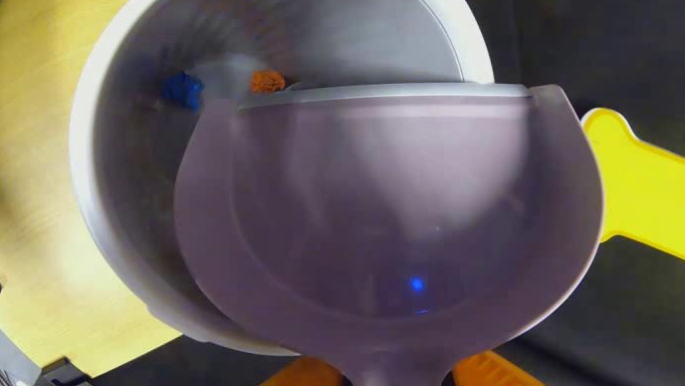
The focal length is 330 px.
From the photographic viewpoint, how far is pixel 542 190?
5.65 inches

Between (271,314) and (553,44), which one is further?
(553,44)

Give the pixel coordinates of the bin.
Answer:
(103,128)

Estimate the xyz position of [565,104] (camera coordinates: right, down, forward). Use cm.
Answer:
(11.6, -5.5, 13.4)

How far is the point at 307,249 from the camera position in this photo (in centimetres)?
16.2

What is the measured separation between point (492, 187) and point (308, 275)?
10.9cm

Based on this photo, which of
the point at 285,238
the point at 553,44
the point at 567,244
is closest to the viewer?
the point at 567,244

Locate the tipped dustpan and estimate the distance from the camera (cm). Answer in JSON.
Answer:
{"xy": [387, 217], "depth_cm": 16.2}

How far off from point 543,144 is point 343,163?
0.361ft

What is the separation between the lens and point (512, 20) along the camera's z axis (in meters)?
0.275

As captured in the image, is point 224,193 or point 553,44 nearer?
point 224,193

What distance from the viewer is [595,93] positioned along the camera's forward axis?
231 millimetres

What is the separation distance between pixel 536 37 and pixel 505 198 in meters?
0.257

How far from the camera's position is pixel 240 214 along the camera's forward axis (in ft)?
0.552

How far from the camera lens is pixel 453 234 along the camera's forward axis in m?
0.154

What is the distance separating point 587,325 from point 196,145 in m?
0.464

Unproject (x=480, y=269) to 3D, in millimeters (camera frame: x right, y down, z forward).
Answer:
(67, 44, 143)

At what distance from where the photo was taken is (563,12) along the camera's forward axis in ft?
0.726

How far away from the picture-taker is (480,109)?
6.07 inches
